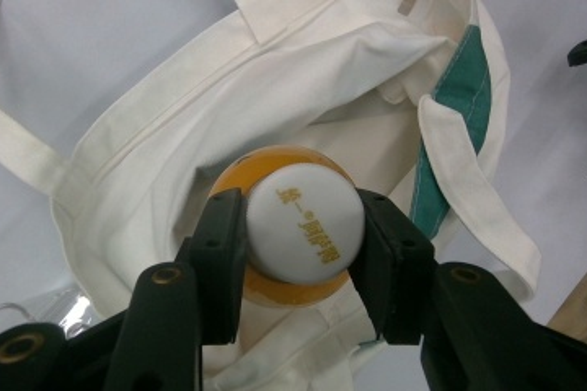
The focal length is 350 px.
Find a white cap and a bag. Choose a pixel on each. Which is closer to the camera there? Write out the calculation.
White cap: at (304, 217), depth ≈ 9.2 cm
Bag: at (367, 80), depth ≈ 21.8 cm
Compare the depths: 9.2 < 21.8
Closer to the camera: white cap
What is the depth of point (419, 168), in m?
0.206
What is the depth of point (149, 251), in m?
0.208
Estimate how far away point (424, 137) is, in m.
0.206
